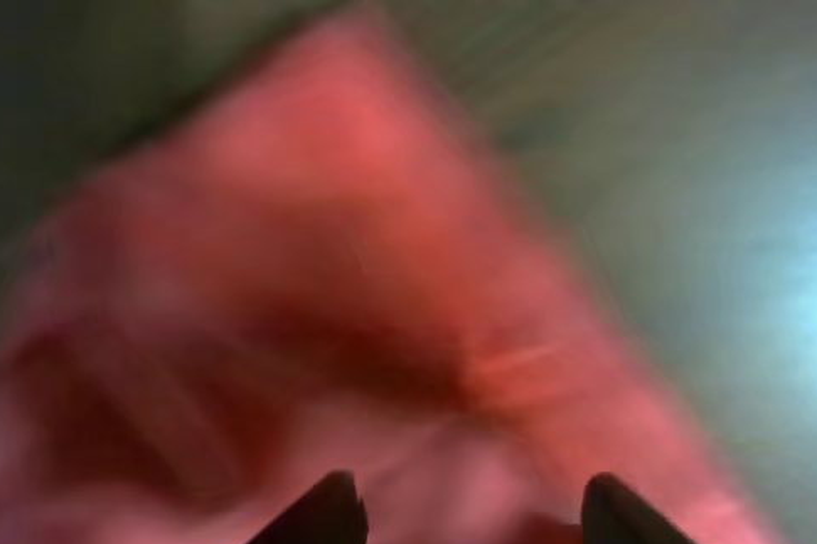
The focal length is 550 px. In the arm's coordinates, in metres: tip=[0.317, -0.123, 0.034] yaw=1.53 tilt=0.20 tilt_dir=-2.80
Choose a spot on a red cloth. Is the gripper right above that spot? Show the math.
Red cloth: at (297, 317)
Going straight down, the gripper lands at: (480, 425)
Error right in the picture ≈ -0.040 m
Error up in the picture ≈ 0.025 m
Picture right, in the arm's axes = (cos(yaw), sin(yaw)) = (cos(1.53), sin(1.53)) = (0.041, 0.999)
Picture up, in the arm's axes = (-sin(yaw), cos(yaw)) = (-0.999, 0.041)
Move = error right * picture right + error up * picture up = -0.040 * (0.041, 0.999) + 0.025 * (-0.999, 0.041) = (-0.027, -0.039) m
New position = tip + move = (0.317, -0.123) + (-0.027, -0.039) = (0.290, -0.162) m
Distance to move = sqrt((-0.027)^2 + (-0.039)^2) = 0.047 m
Lined up (within 0.02 m)? 0.047 >= 0.02, so no
